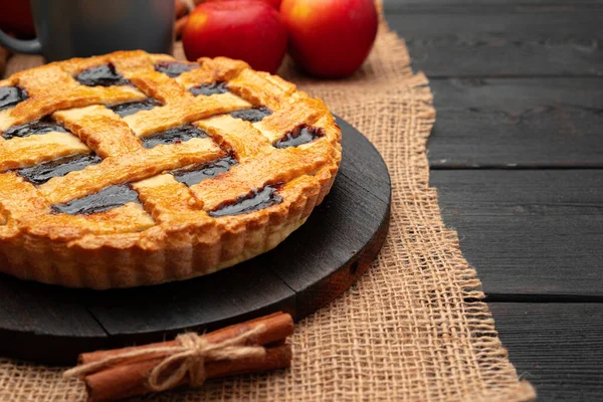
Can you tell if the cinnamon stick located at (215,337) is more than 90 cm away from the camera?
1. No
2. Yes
1. No
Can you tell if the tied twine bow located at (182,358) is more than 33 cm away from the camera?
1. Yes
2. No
1. Yes
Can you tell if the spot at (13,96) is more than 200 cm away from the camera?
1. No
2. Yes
1. No
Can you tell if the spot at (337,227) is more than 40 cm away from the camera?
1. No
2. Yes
2. Yes
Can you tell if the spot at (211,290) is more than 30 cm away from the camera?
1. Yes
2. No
1. Yes
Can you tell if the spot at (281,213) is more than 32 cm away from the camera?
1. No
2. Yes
2. Yes
